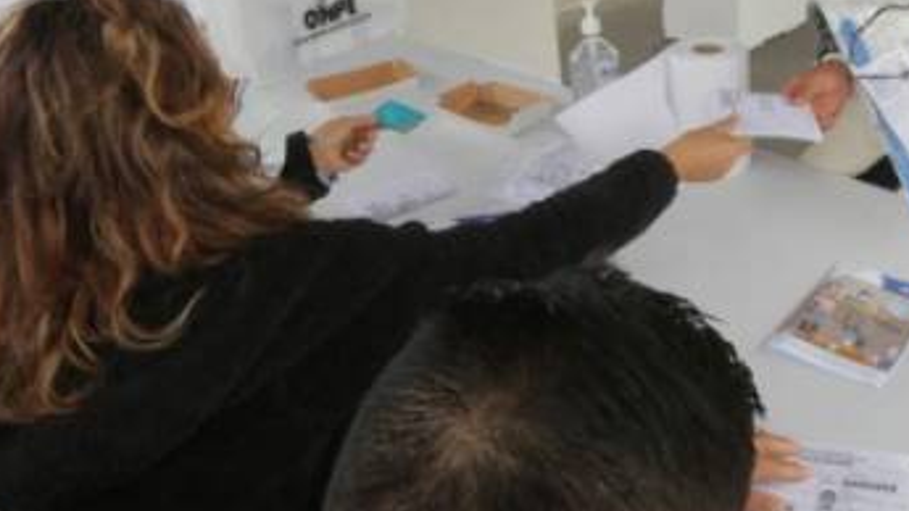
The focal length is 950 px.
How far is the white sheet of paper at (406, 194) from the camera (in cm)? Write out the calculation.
Opposite edges: (348, 216), (449, 182)
Real size ≈ 18.3 cm
Size in the image = √((449 - 348)² + (216 - 182)²) = 107 px
Distance from the camera = focal length × real size / size in the image = 950 × 18.3 / 107 = 162.5 cm
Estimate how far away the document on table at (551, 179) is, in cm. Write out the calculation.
Opposite edges: (492, 198), (590, 157)
Real size ≈ 18.3 cm
Size in the image = √((590 - 492)² + (198 - 157)²) = 106 px
Distance from the camera = focal length × real size / size in the image = 950 × 18.3 / 106 = 164.0 cm
